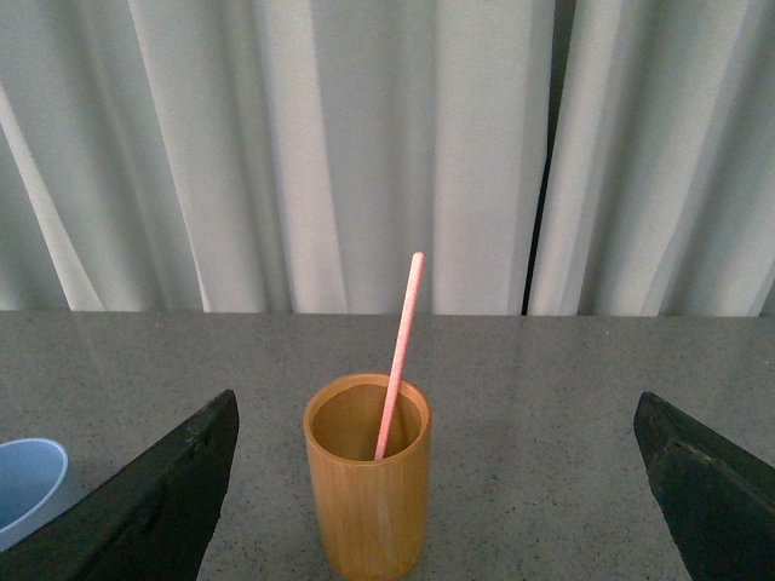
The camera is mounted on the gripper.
Suppose you drive the end effector forward by 5.6 centimetres. Would you still come up short of the cup at (369, 502)?
yes
Does aligning the hand with the cup at (369, 502) involve moving right?
no
As viewed from the wrist camera, by how much is the cup at (369, 502) above or below the gripper's line?
down by 18.1 centimetres
